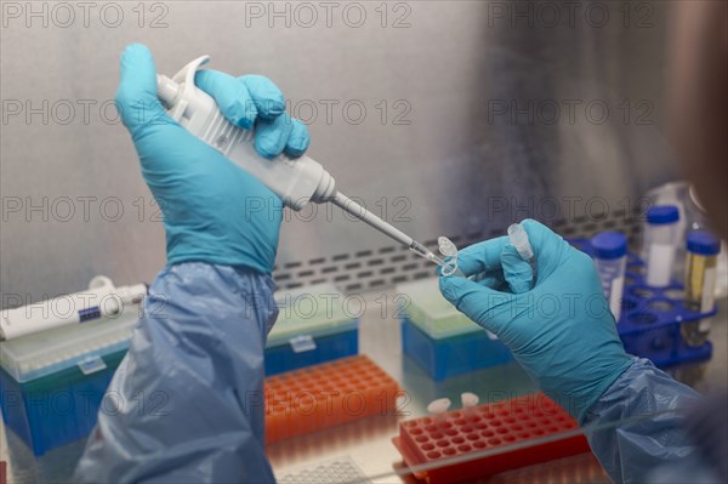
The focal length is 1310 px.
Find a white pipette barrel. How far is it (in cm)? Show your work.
Location: (268, 172)
Opposite edges: (157, 80), (441, 262)
Span in pixels = √((441 - 157)² + (262 - 80)²) = 337 px
Actual span ≈ 23.0 cm
Distance = focal length × actual span / span in pixels = 1310 × 23.0 / 337 = 89.4 cm
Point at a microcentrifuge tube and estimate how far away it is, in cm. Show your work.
Location: (523, 246)
Opposite edges: (513, 223), (535, 283)
Span in pixels = √((535 - 513)² + (283 - 223)²) = 64 px
Actual span ≈ 4.5 cm
Distance = focal length × actual span / span in pixels = 1310 × 4.5 / 64 = 92.1 cm
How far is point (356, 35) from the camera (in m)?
1.121
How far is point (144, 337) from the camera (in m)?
0.846
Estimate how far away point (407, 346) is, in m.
1.168
